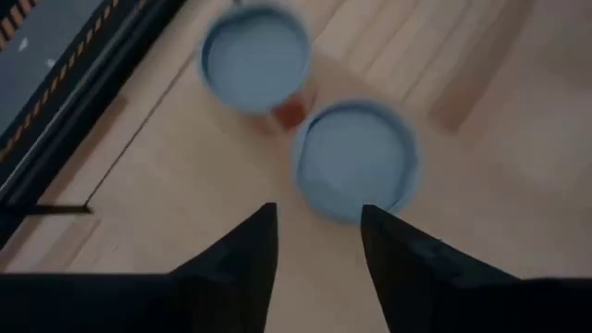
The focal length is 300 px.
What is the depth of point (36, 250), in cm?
27.1
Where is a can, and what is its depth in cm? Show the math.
Pixel: (253, 50)
Opposite edges: (203, 75), (309, 62)
Size in the image = √((309 − 203)² + (75 − 62)²) = 107 px
True size ≈ 5.9 cm
Distance = focal length × true size / size in the image = 300 × 5.9 / 107 = 16.5 cm
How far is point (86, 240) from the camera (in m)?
0.27
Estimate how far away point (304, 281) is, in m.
0.20
